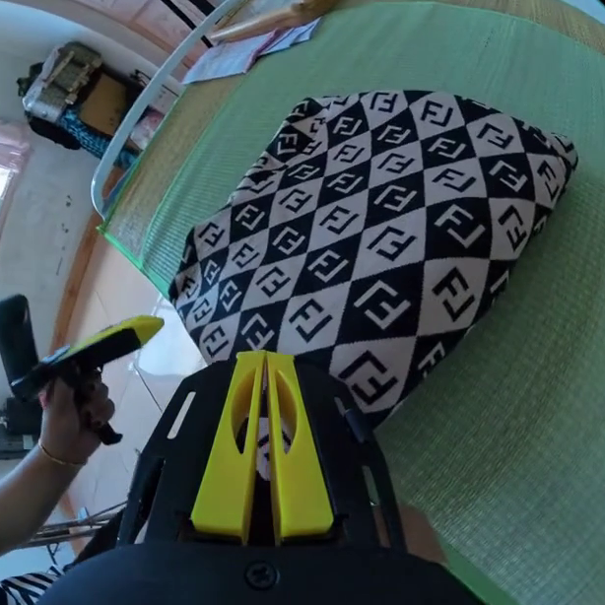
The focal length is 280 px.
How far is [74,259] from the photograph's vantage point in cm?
273.1

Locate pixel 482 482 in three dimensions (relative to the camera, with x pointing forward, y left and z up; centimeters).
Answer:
(15.4, -14.1, -12.3)

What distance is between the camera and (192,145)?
1.964 feet

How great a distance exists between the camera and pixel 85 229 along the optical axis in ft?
8.928

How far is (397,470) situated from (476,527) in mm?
81

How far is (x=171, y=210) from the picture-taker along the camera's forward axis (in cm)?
55.6

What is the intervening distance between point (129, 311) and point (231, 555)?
238.0 cm

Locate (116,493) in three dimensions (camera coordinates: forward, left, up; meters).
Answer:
(1.567, 1.531, -1.523)

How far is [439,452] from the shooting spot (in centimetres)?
17.7

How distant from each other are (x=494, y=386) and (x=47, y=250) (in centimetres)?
395.2

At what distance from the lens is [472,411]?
178mm

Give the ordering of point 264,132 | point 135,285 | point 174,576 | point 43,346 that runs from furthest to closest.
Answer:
point 43,346 → point 135,285 → point 264,132 → point 174,576

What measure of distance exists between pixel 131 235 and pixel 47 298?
3385 mm

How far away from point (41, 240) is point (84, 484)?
2884 mm

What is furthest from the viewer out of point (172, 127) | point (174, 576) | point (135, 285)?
point (135, 285)

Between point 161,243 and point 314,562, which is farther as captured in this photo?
point 161,243

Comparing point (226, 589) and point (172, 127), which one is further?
point (172, 127)

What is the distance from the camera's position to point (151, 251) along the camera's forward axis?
55.4 cm

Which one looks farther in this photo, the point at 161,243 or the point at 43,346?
the point at 43,346

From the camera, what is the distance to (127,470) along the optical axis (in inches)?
61.02

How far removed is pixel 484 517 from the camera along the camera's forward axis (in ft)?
0.459

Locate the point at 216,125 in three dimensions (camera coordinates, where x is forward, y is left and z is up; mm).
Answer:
(571, 182, 423)

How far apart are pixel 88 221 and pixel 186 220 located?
3338 millimetres
